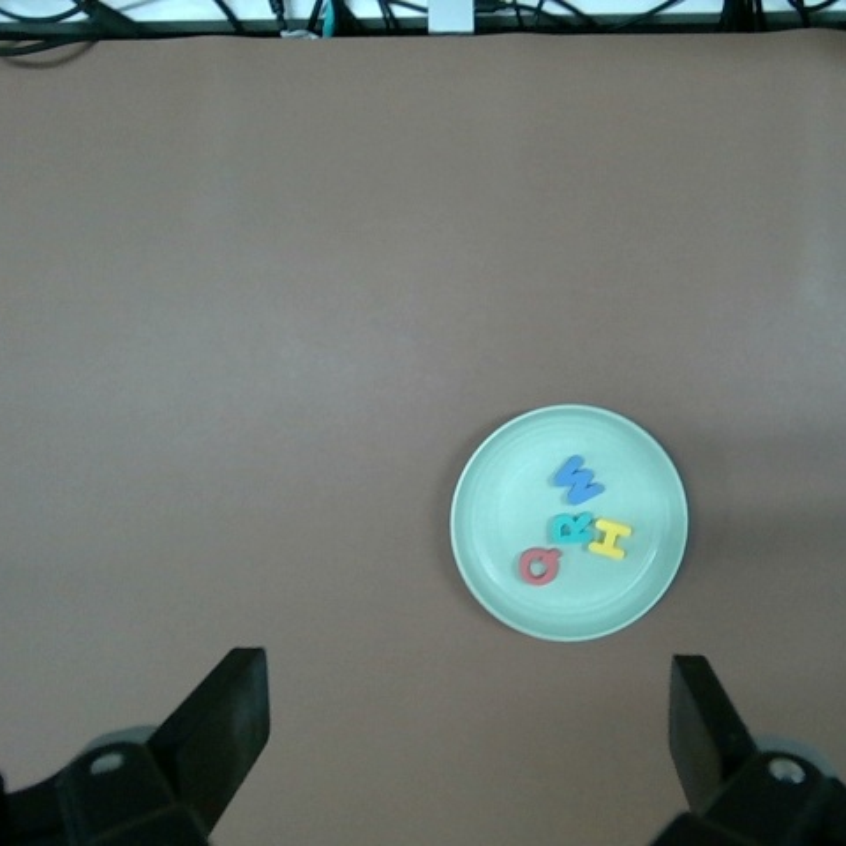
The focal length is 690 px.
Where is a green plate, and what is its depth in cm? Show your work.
Position in the image: (510, 497)
Endpoints: (452, 523), (686, 523)
Apparent span = 686 - 452 = 234 px
True span ≈ 19.7 cm
Distance = focal length × true span / apparent span = 690 × 19.7 / 234 = 58.1 cm
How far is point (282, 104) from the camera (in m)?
0.581
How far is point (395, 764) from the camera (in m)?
0.603
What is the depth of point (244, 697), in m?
0.137
